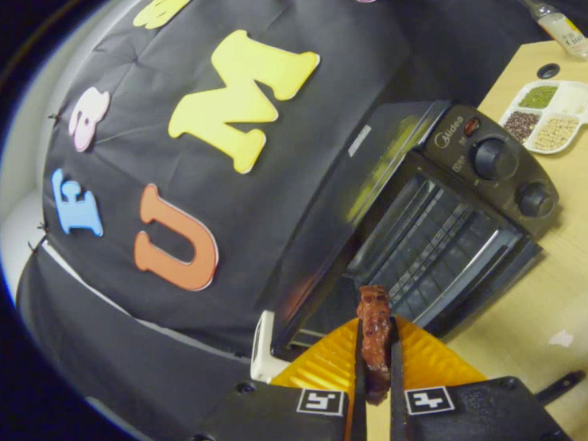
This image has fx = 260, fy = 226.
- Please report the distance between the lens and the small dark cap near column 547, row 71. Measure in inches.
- 7.6 inches
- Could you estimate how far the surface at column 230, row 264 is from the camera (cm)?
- 69.7 centimetres
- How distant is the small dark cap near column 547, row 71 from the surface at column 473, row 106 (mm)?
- 267 millimetres
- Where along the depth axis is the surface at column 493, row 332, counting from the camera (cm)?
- 19.0 centimetres
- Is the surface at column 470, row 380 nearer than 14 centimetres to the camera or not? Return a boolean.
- true
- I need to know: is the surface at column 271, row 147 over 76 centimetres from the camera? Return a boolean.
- false
